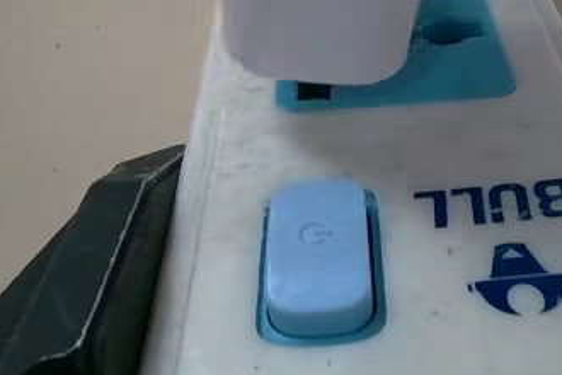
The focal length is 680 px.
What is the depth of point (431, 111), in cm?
8.4
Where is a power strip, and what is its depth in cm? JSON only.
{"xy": [523, 263], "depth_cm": 6.8}
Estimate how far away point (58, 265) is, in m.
0.067
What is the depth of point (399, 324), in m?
0.064
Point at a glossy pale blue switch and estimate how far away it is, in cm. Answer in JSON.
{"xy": [315, 253], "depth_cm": 6.8}
